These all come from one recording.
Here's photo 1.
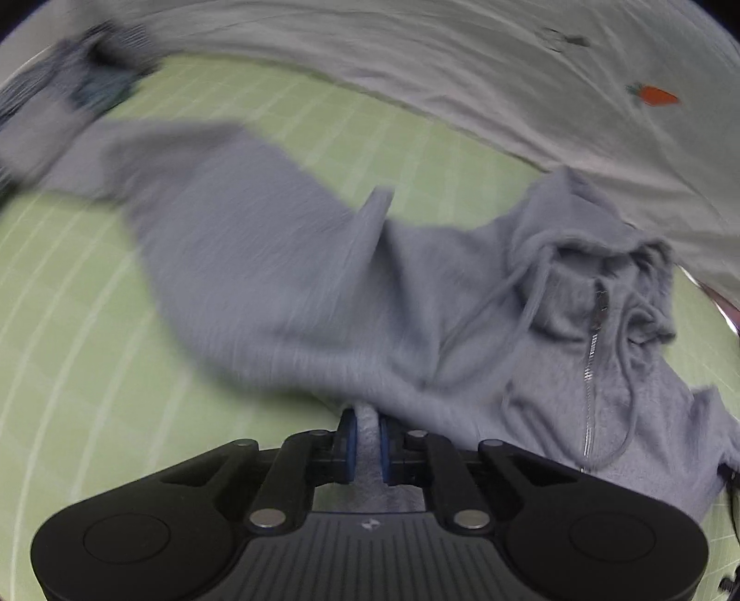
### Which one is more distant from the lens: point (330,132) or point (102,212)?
Point (330,132), by depth.

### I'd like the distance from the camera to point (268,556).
Approximately 5 centimeters.

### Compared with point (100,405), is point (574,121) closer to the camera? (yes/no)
No

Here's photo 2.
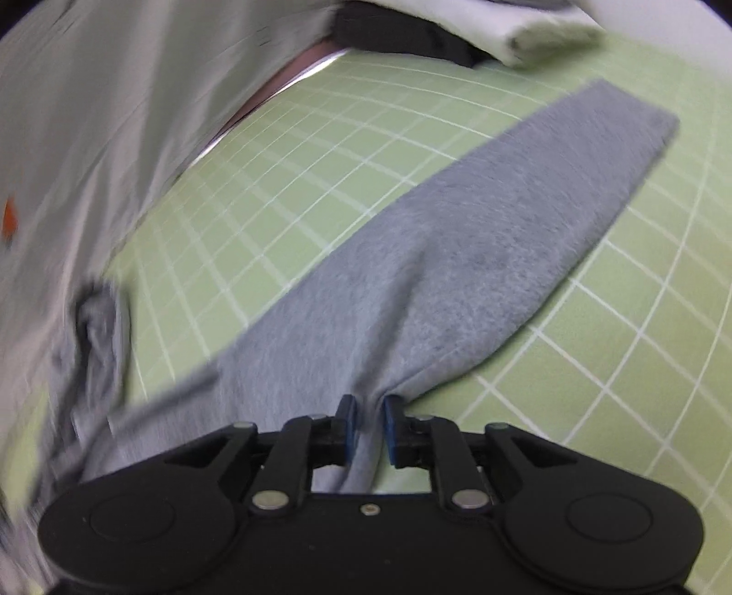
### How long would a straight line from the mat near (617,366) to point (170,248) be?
I'd say 38 centimeters.

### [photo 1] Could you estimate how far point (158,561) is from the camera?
Around 4 centimeters.

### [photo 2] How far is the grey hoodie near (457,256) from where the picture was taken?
I'd say 18 centimeters.

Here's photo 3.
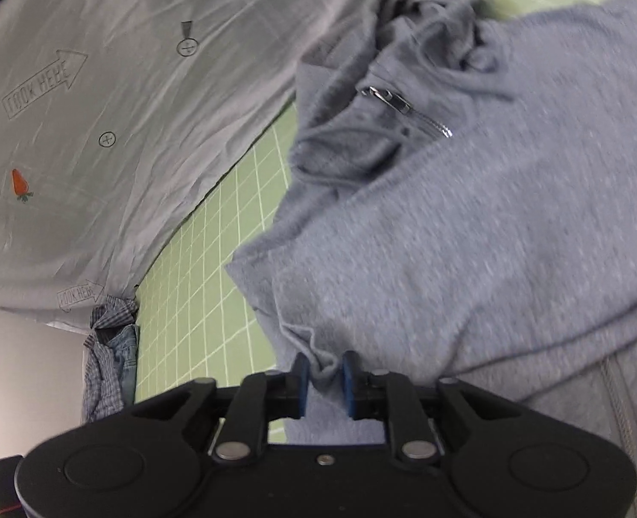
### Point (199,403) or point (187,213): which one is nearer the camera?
It looks like point (199,403) is nearer.

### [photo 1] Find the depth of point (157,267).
Looks like 17 centimeters.

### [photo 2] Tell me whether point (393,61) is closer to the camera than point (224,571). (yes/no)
No

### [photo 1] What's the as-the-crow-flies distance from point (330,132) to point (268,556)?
Close to 31 centimeters.

